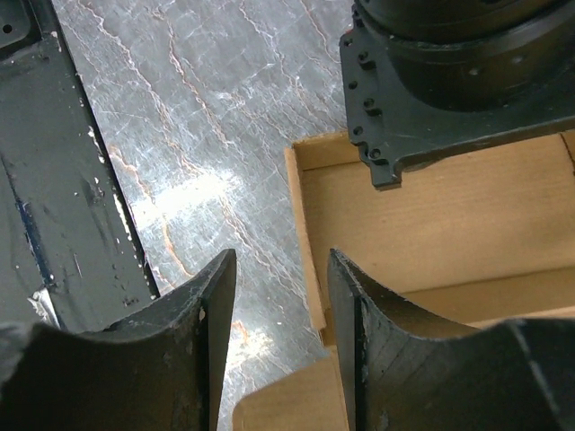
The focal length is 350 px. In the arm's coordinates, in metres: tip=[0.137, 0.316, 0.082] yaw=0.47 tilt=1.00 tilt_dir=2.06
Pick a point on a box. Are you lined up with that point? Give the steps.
Box: at (472, 240)
Where the gripper would land if lowered straight down: (285, 259)
Gap right in the picture ≈ 0.116 m
Gap up in the picture ≈ 0.010 m
Picture right, in the arm's axes = (cos(yaw), sin(yaw)) = (cos(0.47), sin(0.47)) = (0.892, 0.453)
Picture up, in the arm's axes = (-sin(yaw), cos(yaw)) = (-0.453, 0.892)
Move = gap right × picture right + gap up × picture up = 0.116 × (0.892, 0.453) + 0.010 × (-0.453, 0.892) = (0.099, 0.061) m
Goal = tip + move = (0.137, 0.316) + (0.099, 0.061) = (0.236, 0.377) m
Distance to move = √(0.099² + 0.061²) = 0.116 m
Lined up (within 0.02 m)? 0.116 ≥ 0.02, so no
